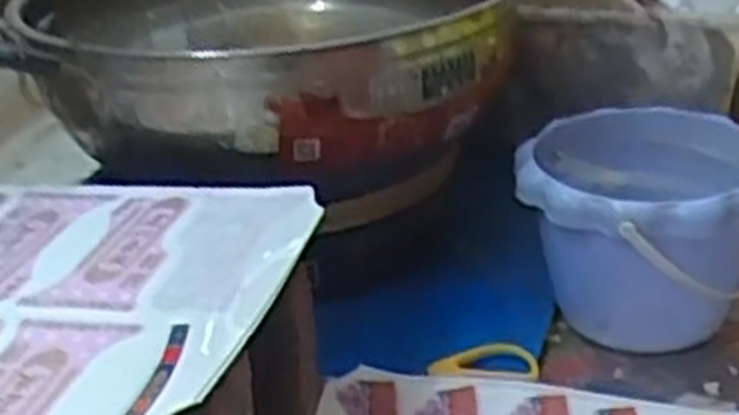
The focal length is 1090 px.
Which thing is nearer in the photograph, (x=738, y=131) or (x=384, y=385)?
(x=384, y=385)

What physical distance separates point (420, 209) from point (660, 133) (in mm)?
171

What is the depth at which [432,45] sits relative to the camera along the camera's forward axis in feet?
2.019

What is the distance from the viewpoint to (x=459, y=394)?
0.617 m

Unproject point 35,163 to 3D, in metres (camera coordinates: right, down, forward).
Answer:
(-0.263, -0.035, 0.886)

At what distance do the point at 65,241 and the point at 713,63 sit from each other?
54.4 cm

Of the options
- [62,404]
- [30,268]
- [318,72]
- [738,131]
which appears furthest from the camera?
[738,131]

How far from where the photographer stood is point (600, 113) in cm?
72.2

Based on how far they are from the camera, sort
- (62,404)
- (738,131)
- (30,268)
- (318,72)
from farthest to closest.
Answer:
(738,131) > (318,72) > (30,268) > (62,404)

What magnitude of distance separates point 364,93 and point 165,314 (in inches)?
7.65

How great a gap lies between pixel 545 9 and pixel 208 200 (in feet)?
1.299

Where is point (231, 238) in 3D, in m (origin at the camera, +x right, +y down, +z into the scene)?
(-0.065, 0.015, 0.525)

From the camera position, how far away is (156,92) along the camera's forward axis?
1.959ft

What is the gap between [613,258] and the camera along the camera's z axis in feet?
1.988

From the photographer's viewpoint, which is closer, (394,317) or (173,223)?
(173,223)

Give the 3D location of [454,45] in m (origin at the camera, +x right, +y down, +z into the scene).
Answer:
(0.049, -0.094, 0.626)

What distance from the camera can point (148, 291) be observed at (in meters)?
0.493

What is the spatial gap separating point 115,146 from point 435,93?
0.192 m

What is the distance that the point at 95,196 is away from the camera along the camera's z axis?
1.934 feet

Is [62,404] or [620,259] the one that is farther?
[620,259]

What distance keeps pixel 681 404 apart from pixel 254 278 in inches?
10.54

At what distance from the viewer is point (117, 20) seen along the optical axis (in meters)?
0.855

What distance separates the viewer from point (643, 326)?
64.6 cm
